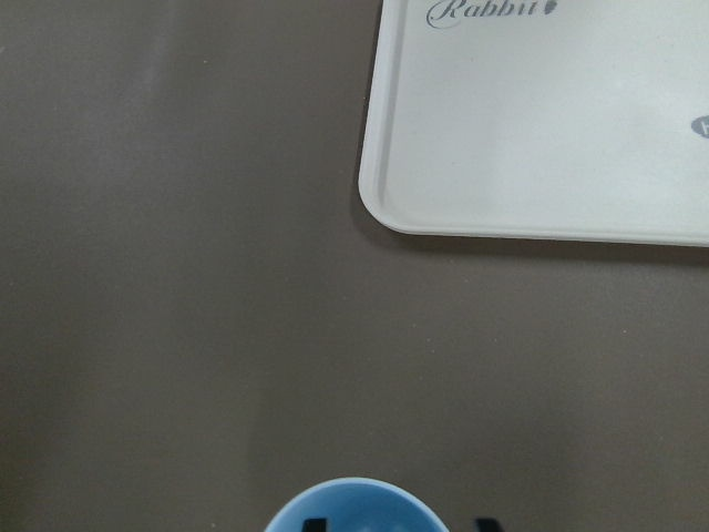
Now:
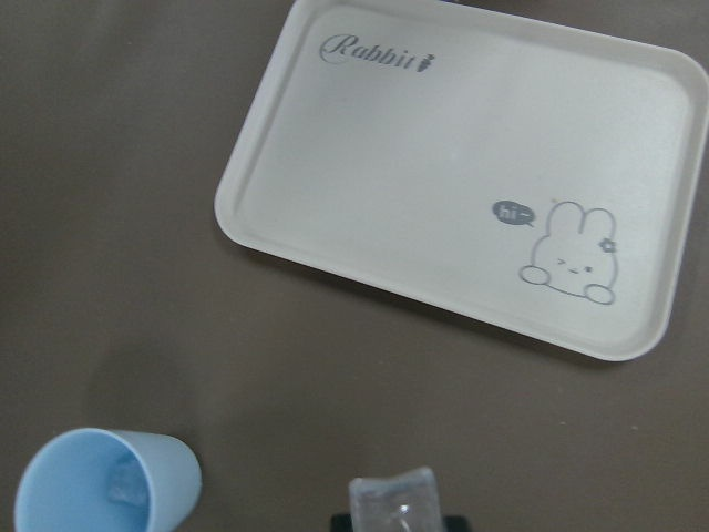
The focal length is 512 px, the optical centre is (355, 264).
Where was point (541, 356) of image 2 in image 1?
out of view
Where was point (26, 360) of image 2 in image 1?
[87, 441]
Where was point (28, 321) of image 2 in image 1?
[83, 392]
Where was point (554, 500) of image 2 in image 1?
out of view
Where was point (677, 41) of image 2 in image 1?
out of view
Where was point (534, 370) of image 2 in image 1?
out of view
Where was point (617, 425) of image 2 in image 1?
out of view
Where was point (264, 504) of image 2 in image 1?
out of view
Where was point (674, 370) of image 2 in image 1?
out of view
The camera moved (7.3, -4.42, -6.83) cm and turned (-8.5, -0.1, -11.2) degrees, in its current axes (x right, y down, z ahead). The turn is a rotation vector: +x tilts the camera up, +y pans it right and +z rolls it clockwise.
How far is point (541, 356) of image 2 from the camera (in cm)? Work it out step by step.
In image 1: out of view, so can't triangulate
Depth by eye ≈ 32.8 cm
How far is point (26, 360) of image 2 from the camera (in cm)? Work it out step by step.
In image 1: (87, 441)
Lens distortion: small
With the camera's turn undone = (87, 441) rotated by (8.5, 0.1, 11.2) degrees = (75, 307)
Disparity in y = 307 − 360 = -53 px
Pixels from centre = 307 − 264 = 43 px
Depth = (focal length × move down − pixels from centre × move ahead) ÷ disparity = (512 × (-4.42) − 43 × (-6.83)) ÷ (-53) = (-2263.04 − (-293.69)) ÷ (-53) = -1969.35 ÷ (-53) = 37.2 cm
